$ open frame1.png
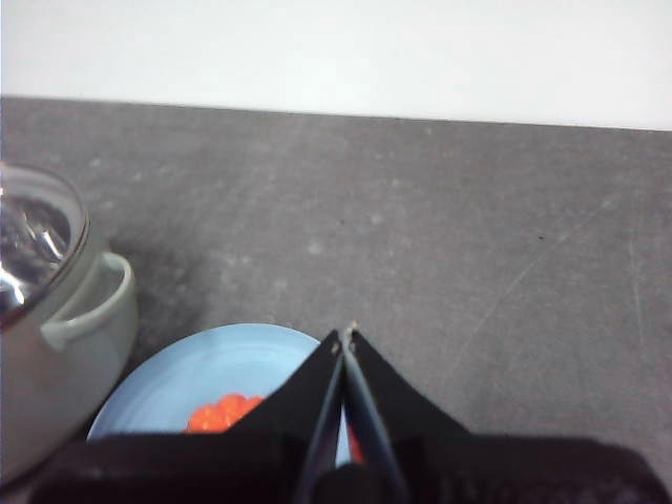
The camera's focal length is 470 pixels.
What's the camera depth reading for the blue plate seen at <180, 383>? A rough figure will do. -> 39 cm.
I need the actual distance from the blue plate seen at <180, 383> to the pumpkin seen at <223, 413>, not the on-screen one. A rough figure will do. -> 9 cm.
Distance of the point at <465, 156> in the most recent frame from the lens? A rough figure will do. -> 66 cm.
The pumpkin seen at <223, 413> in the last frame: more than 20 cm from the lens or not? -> Yes.
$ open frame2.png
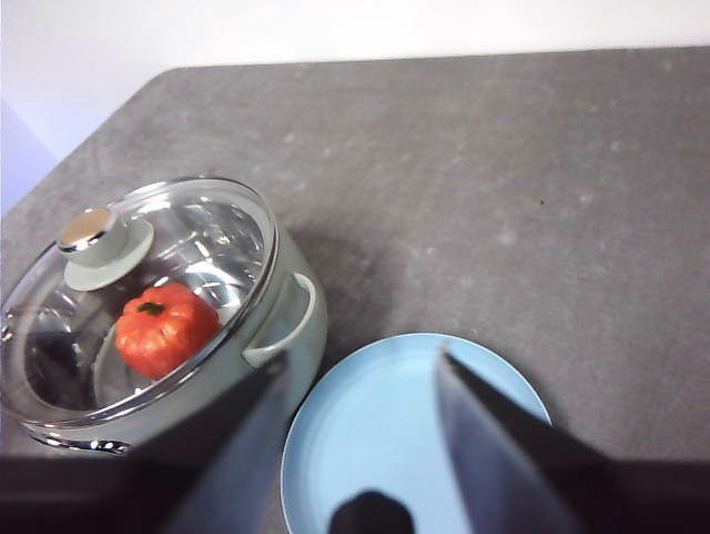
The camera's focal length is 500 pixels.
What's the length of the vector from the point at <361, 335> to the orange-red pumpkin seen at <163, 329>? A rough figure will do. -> 17 cm.
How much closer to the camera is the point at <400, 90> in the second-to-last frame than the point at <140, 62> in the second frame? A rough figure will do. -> 27 cm.
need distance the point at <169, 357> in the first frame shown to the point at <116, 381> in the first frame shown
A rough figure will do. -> 4 cm.
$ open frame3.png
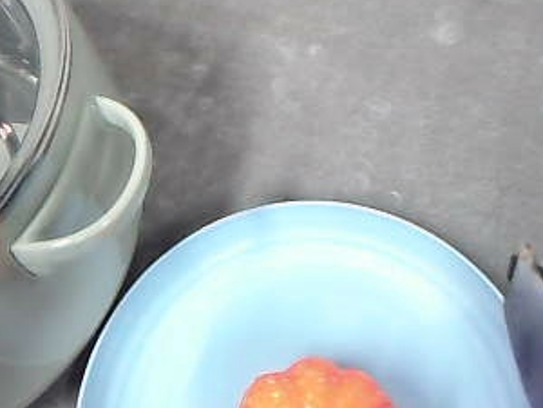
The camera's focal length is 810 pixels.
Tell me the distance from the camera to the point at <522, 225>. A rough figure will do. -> 41 cm.
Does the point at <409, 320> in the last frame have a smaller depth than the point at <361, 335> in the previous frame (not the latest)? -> Yes.
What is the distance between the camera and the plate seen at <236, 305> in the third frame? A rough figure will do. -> 40 cm.
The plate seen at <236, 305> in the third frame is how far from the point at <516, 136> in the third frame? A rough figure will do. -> 17 cm.
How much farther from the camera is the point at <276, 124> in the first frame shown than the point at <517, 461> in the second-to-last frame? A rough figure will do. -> 67 cm.
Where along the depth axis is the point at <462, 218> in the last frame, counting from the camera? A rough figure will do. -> 41 cm.
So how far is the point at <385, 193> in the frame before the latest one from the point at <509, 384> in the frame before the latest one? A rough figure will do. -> 28 cm.
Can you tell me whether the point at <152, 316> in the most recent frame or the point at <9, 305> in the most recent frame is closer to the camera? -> The point at <9, 305> in the most recent frame.
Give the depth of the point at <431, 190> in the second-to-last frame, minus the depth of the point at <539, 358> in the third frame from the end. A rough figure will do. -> 16 cm.
